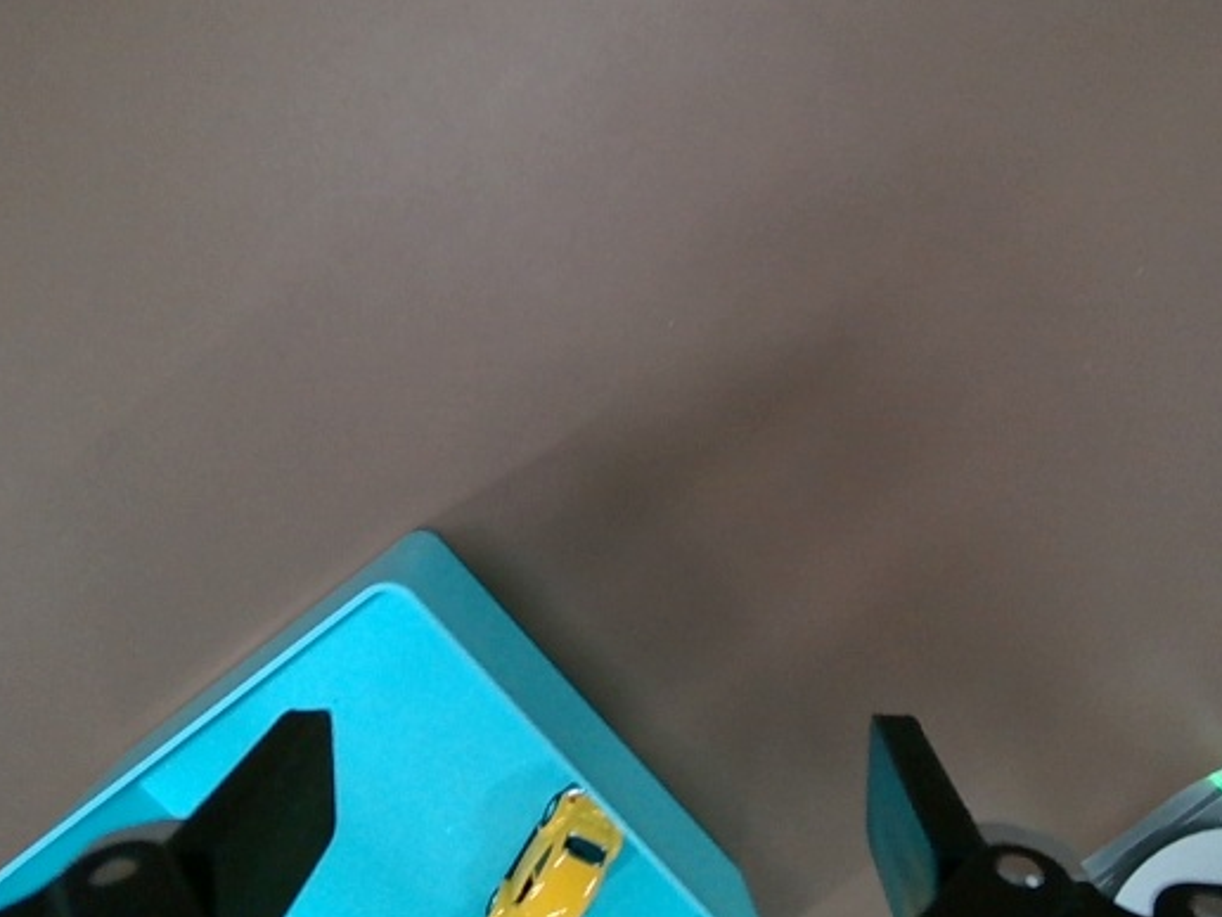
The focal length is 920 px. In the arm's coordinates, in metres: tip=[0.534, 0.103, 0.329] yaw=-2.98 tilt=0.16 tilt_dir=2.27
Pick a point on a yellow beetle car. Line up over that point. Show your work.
Yellow beetle car: at (552, 882)
Going straight down, the gripper lands at: (592, 362)
Gap right in the image ≈ -0.033 m
Gap up in the image ≈ -0.280 m
Image right, in the arm's axes = (cos(yaw), sin(yaw)) = (cos(-2.98), sin(-2.98)) = (-0.987, -0.161)
Image up, in the arm's axes = (-sin(yaw), cos(yaw)) = (0.161, -0.987)
Move = gap right × image right + gap up × image up = -0.033 × (-0.987, -0.161) + (-0.280) × (0.161, -0.987) = (-0.013, 0.282) m
Target = tip + move = (0.534, 0.103) + (-0.013, 0.282) = (0.521, 0.385) m
Length of the move = √((-0.013)² + 0.282²) = 0.282 m
Lined up before the move (within 0.02 m)? 0.282 ≥ 0.02, so no
